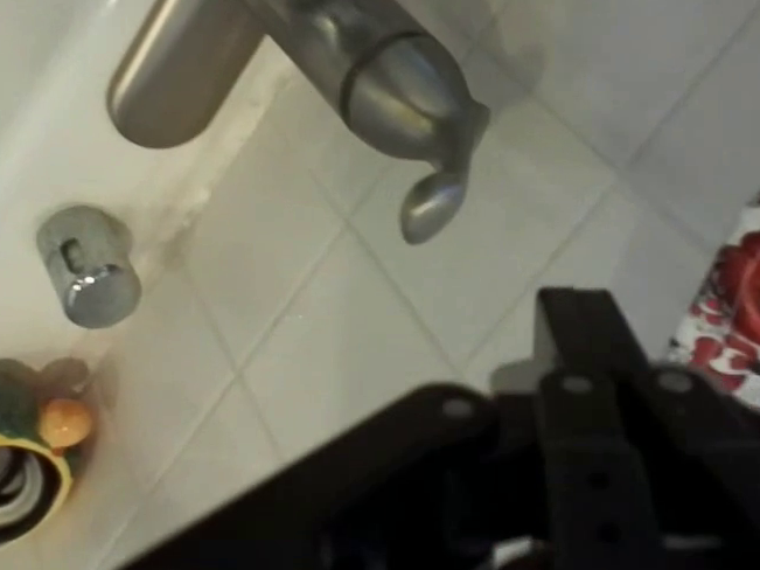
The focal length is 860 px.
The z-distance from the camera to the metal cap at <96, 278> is 46 centimetres.
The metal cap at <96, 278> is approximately 5 centimetres in width.
